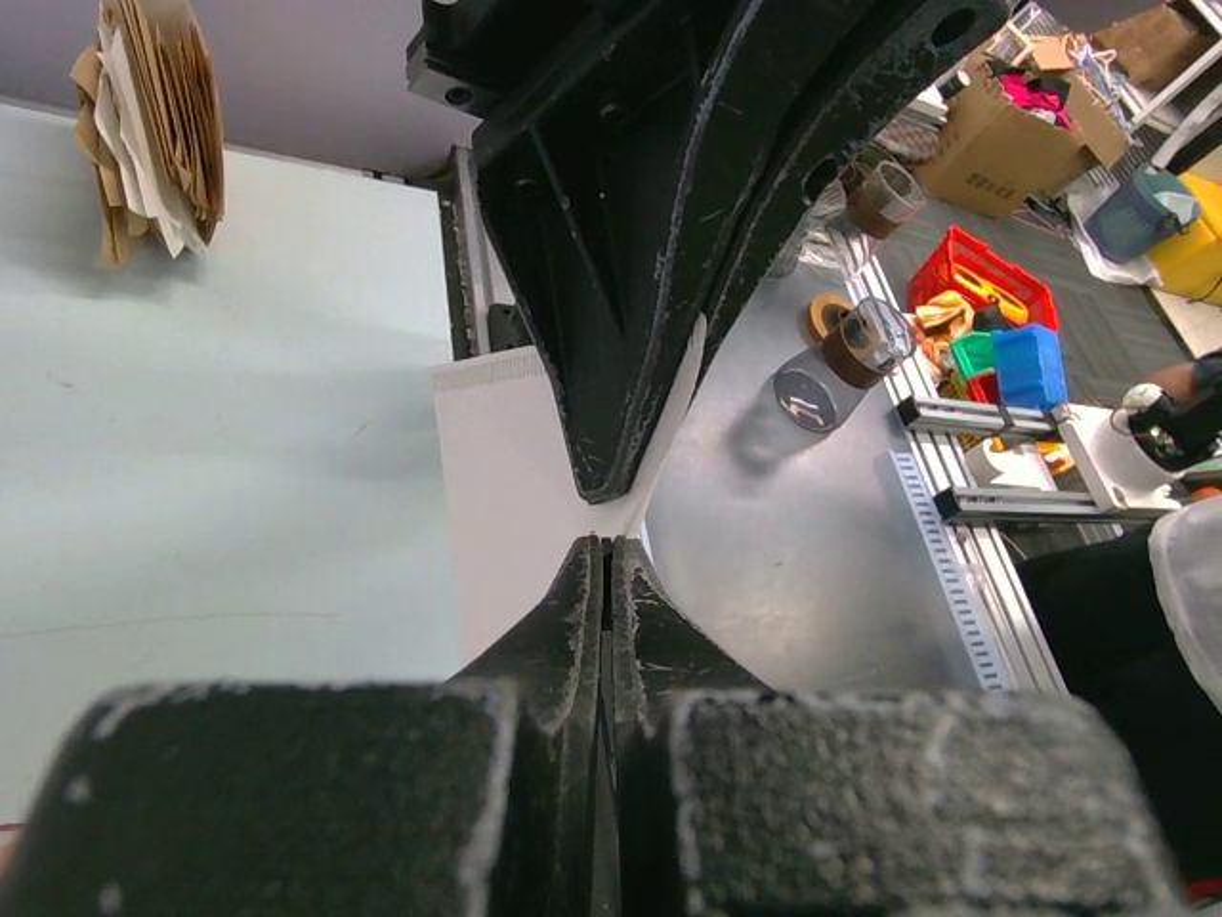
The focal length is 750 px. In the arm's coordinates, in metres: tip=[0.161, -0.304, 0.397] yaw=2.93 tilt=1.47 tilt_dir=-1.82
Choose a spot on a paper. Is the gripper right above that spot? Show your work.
Paper: pixel (520, 514)
Spot straight below the gripper: (360, 819)
Error right in the picture ≈ -0.008 m (measured parallel to the ground, though from here the point appears right of the landing spot)
Error up in the picture ≈ 0.027 m
Picture right, in the arm's axes = (cos(yaw), sin(yaw)) = (cos(2.93), sin(2.93)) = (-0.978, 0.210)
Picture up, in the arm's axes = (-sin(yaw), cos(yaw)) = (-0.210, -0.978)
Move = error right · picture right + error up · picture up = -0.008 · (-0.978, 0.210) + 0.027 · (-0.210, -0.978) = (0.002, -0.028) m
New position = tip + move = (0.161, -0.304) + (0.002, -0.028) = (0.163, -0.332) m
Length of the move = √(0.002² + (-0.028)²) = 0.028 m
Lined up (within 0.02 m)? 0.028 ≥ 0.02, so no
